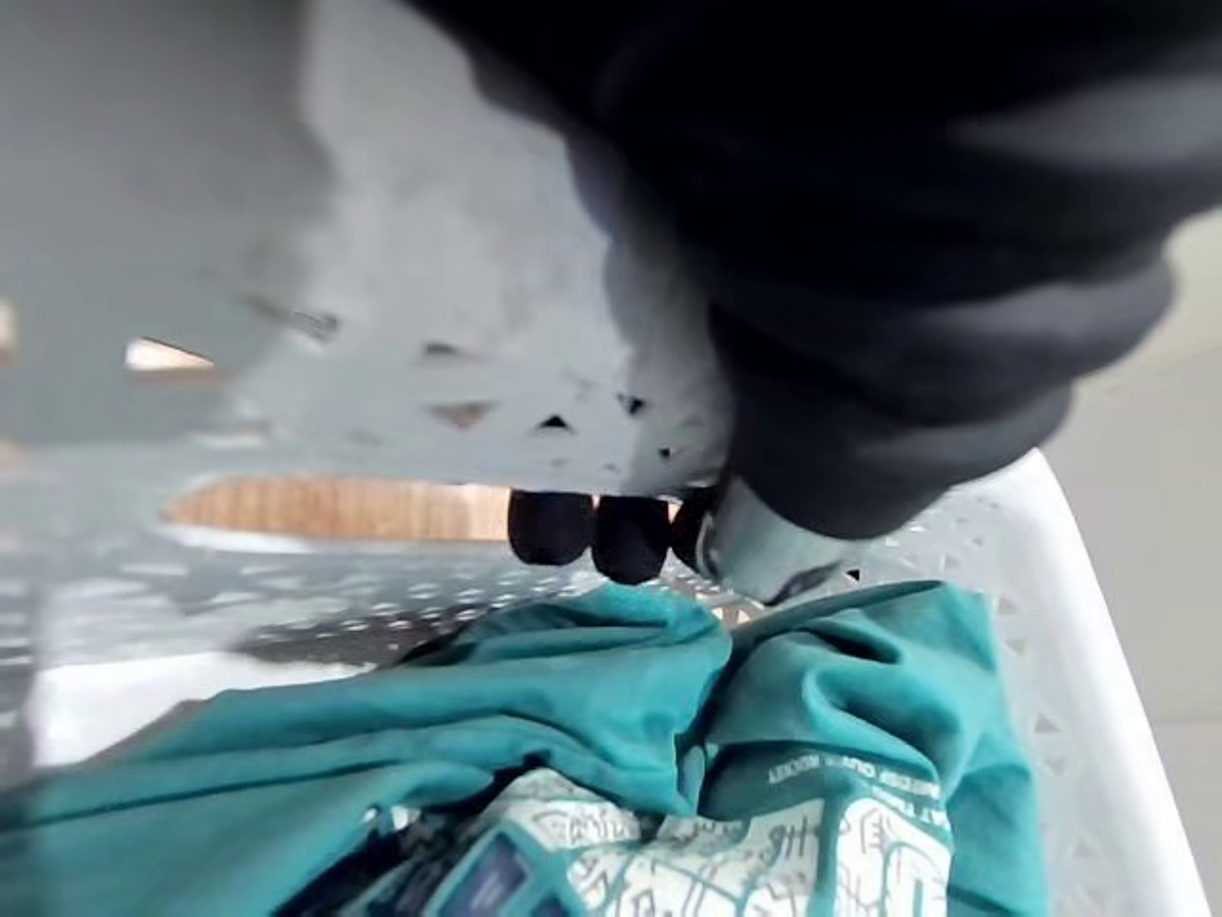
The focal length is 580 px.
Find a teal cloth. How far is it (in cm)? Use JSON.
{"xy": [573, 744], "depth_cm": 13.3}
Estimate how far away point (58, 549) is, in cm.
8.3
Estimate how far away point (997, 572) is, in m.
0.16
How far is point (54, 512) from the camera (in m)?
0.07
